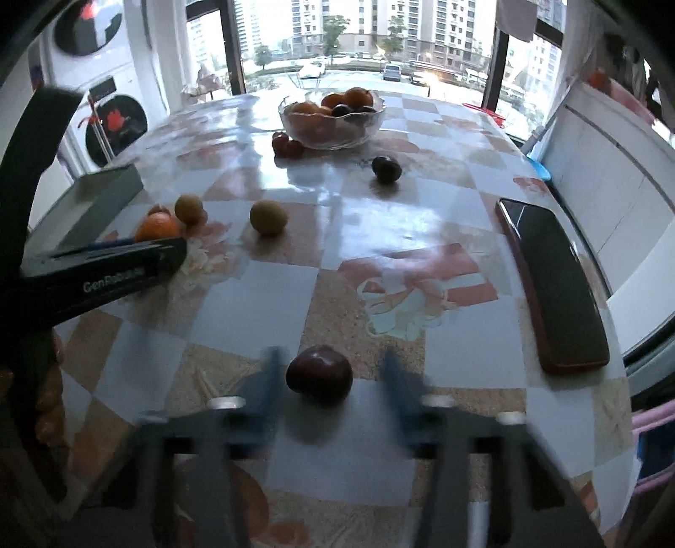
Q1. Which direction, left or right, must x grow across the image so that the dark red plum gets a larger x than the black phone?
A1. Left

Q2. If pixel rows were numbered from the bottom of the photo upward, which of the dark red plum or the black phone would sit on a lower-numbered row?
A2. The dark red plum

Q3. To shift a zoomed-in viewing window from the black phone over to the dark red plum, would the window move left or right?
A3. Left

Q4. In image coordinates where y increases downward, which object has the smaller y value: the dark red plum or the black phone?
A4. The black phone

